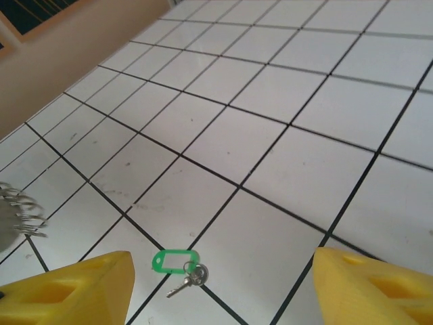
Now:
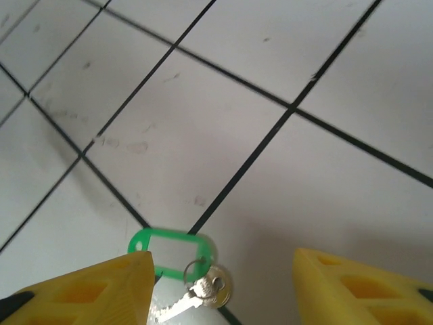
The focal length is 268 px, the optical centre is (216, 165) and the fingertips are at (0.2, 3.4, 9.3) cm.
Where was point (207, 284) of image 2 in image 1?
[195, 273]
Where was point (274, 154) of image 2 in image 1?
[234, 205]
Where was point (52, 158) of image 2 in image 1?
[105, 217]
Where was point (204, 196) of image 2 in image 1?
[195, 231]
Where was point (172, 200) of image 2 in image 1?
[177, 235]
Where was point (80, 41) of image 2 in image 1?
[123, 151]
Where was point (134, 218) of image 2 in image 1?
[155, 246]
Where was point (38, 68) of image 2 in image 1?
[96, 166]
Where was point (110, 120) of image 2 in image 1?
[142, 195]
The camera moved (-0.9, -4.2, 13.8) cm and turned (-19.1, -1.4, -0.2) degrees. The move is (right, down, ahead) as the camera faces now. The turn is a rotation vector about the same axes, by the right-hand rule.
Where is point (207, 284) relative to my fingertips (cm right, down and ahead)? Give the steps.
Match in image 1: (195, 273)
Lens distortion: small
Without the rotation = (195, 273) rotated by (19.1, 1.4, 0.2) degrees = (203, 178)
Disparity in y = 178 - 284 = -106 px
Pixels from centre = 178 - 165 = 13 px
Depth = (focal length * move down - pixels from centre * move ahead) / disparity = (268 * (-4.2) - 13 * 13.8) / (-106) = (-1125.6 - 179.4) / (-106) = -1305 / (-106) = 12.3 cm
Right of the camera = (x - centre x) * depth / focal length = (207 - 216) * 12.3 / 268 = -0.4 cm
Down from the camera = (y - centre y) * depth / focal length = (284 - 165) * 12.3 / 268 = 5.5 cm
From the fingertips = (right, down, depth) - fingertips = (-0.4, 5.5, 12.3) - (0.2, 3.4, 9.3) = (-0.6, 2.1, 3.0) cm
Is that point where the fingertips would close? no
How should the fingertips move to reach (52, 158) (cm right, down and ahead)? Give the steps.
Match in image 1: (105, 217)
Lens distortion: small
Without the rotation = (105, 217) rotated by (19.1, 1.4, 0.2) degrees = (113, 126)
Disparity in x = 113 - 52 = 61 px
Pixels from centre = 113 - 216 = -103 px
Depth = (focal length * move right - pixels from centre * move ahead) / disparity = (268 * (-0.9) - (-103) * 13.8) / 61 = (-241.2 - (-1421.4)) / 61 = 1180.2 / 61 = 19.3 cm
Right of the camera = (x - centre x) * depth / focal length = (52 - 216) * 19.3 / 268 = -11.8 cm
Down from the camera = (y - centre y) * depth / focal length = (158 - 165) * 19.3 / 268 = -0.5 cm
From the fingertips = (right, down, depth) - fingertips = (-11.8, -0.5, 19.3) - (0.2, 3.4, 9.3) = (-12.0, -3.9, 10.0) cm
Is that point where the fingertips would close? no
